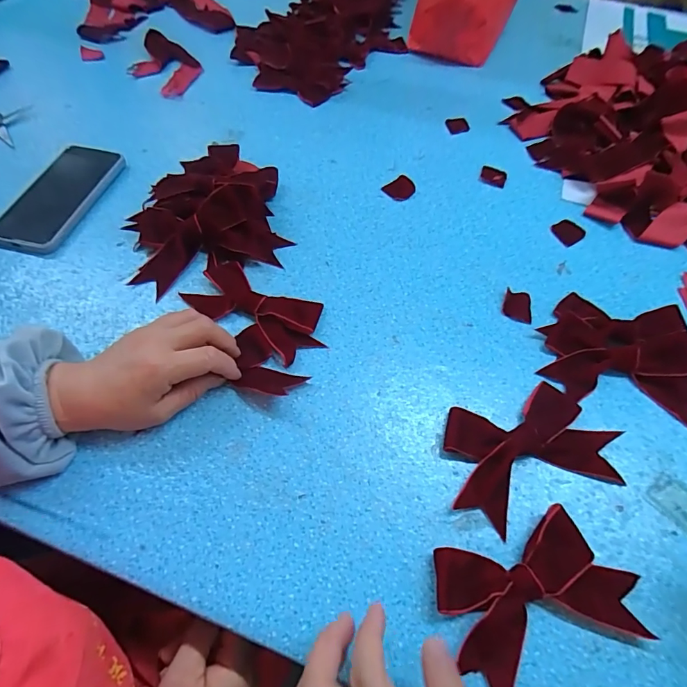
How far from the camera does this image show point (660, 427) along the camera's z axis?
0.359 metres

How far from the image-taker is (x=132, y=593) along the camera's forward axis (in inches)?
15.05

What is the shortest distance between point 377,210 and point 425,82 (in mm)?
315

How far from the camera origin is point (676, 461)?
1.128ft

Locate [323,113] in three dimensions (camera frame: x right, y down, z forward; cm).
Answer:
(-2.8, -33.1, 60.8)

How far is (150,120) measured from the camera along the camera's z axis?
589 millimetres

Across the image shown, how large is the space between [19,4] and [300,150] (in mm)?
631

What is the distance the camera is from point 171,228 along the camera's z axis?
1.459 feet

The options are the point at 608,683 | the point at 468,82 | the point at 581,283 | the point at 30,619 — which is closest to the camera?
the point at 30,619

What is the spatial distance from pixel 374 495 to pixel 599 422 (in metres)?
0.205

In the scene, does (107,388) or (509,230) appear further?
(509,230)

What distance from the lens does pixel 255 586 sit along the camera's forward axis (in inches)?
11.36

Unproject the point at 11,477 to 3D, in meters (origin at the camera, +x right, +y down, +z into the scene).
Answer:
(-0.239, 0.097, 0.304)

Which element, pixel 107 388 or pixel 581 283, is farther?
pixel 581 283

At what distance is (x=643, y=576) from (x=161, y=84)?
2.670 feet

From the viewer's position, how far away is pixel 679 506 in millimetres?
323

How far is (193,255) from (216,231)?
0.121ft

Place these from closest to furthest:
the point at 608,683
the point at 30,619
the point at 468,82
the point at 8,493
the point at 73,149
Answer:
the point at 30,619, the point at 608,683, the point at 8,493, the point at 73,149, the point at 468,82

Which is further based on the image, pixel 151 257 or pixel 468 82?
pixel 468 82

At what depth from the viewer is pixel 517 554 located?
0.998 ft

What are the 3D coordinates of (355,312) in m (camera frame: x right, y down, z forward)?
(0.012, -0.031, 0.418)

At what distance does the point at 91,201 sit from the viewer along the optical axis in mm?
480

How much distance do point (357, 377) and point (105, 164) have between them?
40.5cm
